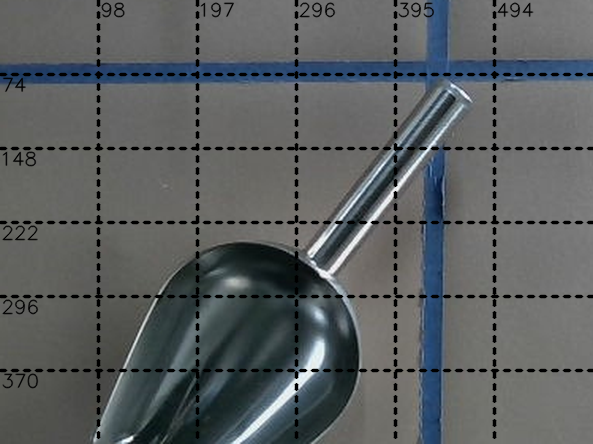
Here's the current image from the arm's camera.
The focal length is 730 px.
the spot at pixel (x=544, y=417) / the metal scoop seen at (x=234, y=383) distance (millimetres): 151
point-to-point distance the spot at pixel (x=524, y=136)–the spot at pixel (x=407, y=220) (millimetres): 70
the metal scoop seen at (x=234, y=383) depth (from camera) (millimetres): 334
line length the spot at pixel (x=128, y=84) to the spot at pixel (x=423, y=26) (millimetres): 150
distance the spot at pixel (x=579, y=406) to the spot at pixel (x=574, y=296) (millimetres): 54
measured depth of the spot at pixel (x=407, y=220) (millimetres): 358
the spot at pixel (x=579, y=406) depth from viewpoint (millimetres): 343
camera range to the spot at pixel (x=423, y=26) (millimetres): 363
